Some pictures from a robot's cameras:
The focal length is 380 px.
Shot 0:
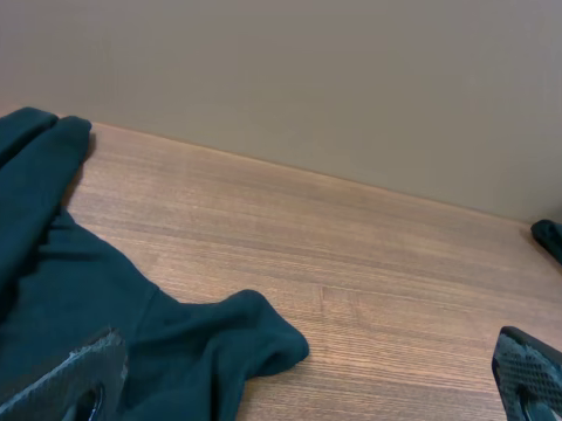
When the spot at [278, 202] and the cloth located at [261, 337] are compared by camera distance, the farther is the spot at [278, 202].
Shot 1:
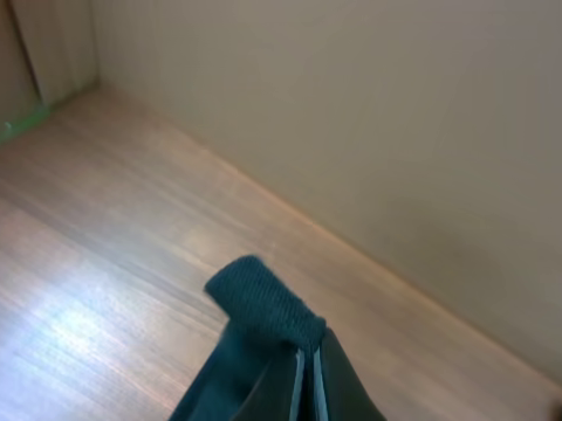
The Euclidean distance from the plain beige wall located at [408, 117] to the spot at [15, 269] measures 543 millimeters.
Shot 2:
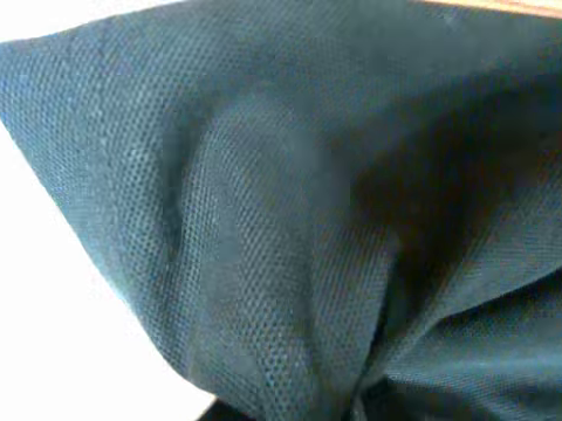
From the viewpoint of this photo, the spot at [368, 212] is 94 millimeters away.
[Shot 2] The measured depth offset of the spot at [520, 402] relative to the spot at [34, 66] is 33 millimeters.
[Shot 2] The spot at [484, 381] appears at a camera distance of 111 millimeters.
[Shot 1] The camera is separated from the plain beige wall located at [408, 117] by 447 millimeters.
